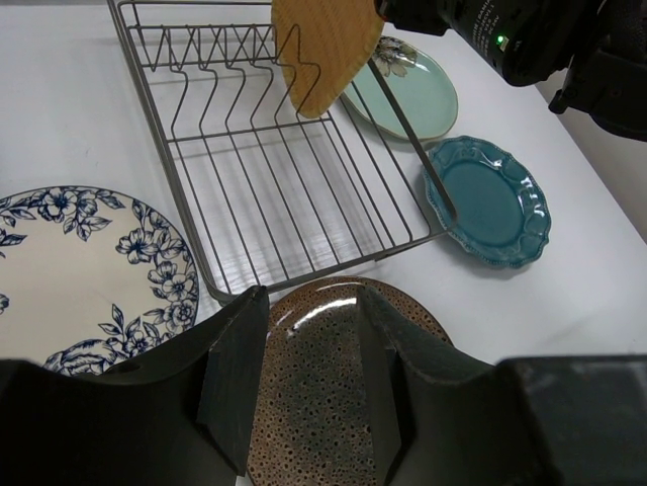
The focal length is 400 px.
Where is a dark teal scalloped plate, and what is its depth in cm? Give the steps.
Pixel: (490, 197)
Opposite edges: (431, 148), (541, 252)
Size in pixels = sqrt((541 - 431)**2 + (252 - 148)**2) = 151 px
True size ~ 20.5 cm
Distance = focal length * true size / size in pixels = 400 * 20.5 / 151 = 54.3 cm
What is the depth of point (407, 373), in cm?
6.8
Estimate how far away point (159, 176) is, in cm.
42.2
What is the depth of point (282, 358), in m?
0.376
